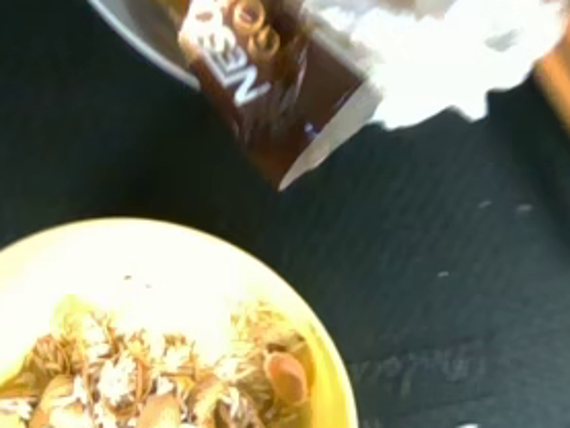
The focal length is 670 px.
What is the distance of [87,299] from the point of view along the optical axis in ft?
0.721

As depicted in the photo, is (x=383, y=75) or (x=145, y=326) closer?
(x=383, y=75)

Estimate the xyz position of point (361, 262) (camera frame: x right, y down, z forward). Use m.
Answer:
(0.026, 0.016, 0.220)

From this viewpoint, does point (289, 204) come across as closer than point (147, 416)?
No

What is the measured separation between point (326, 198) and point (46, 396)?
0.343 feet

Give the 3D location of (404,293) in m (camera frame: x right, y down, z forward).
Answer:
(0.040, 0.027, 0.220)

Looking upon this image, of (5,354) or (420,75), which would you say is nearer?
(420,75)

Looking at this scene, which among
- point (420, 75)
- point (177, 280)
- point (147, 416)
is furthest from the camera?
point (177, 280)

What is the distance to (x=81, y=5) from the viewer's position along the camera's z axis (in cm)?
22.2

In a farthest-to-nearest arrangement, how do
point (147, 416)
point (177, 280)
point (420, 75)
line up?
1. point (177, 280)
2. point (147, 416)
3. point (420, 75)

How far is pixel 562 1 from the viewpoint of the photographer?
168 millimetres

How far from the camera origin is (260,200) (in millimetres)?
222

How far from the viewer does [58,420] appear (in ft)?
0.678

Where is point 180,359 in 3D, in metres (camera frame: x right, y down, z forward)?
(-0.032, 0.046, 0.212)

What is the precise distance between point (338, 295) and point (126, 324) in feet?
0.224

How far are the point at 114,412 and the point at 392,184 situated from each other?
111 millimetres

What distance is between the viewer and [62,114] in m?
0.225

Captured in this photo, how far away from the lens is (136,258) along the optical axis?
0.210m

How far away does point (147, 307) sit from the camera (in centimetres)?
21.9

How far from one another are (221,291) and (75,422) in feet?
0.192

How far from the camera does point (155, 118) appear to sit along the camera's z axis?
0.223 meters

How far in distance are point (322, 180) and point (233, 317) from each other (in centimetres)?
5.3
